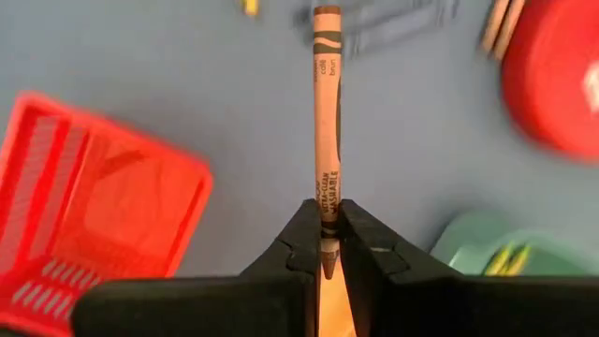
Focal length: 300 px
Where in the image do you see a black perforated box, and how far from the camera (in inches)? not in frame
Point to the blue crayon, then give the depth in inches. can't see any blue crayon
